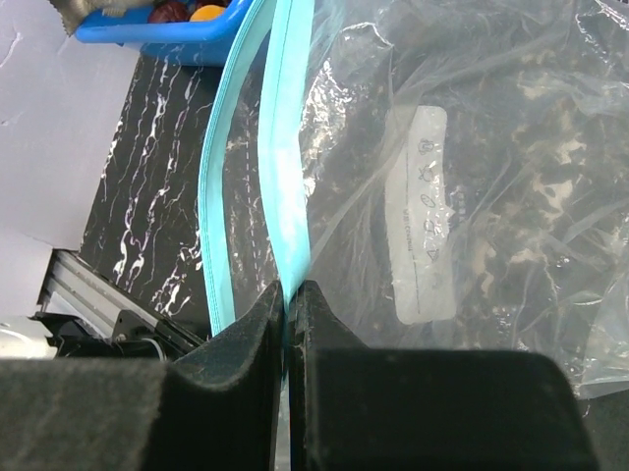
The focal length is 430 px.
The vector from the zip-top bag at (x=504, y=196) to point (x=307, y=327) has a length of 10.0 inches.
Relative to the camera, the zip-top bag at (x=504, y=196) sits at a depth of 12.0 inches.
Point (x=506, y=244) lies at roughly 11.9 inches from the camera.
Looking at point (x=245, y=429) and point (x=211, y=346), the camera sits closer to point (x=245, y=429).
The depth at point (x=602, y=296) is 10.8 inches.
